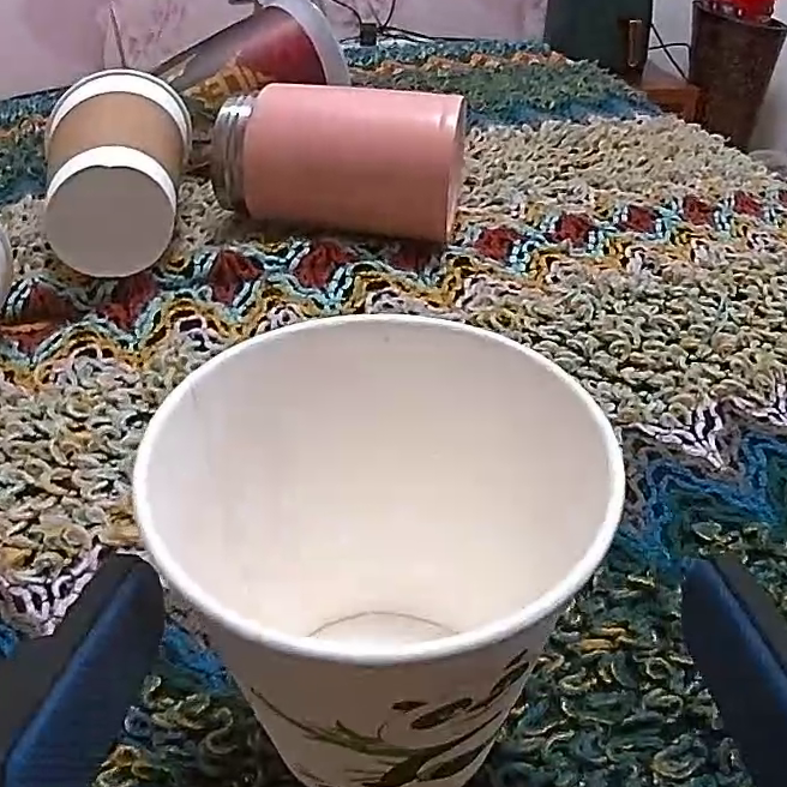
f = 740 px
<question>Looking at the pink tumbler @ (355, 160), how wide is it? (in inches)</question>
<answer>roughly 2.4 inches</answer>
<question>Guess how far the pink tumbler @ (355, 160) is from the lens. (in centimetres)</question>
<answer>roughly 28.7 centimetres</answer>
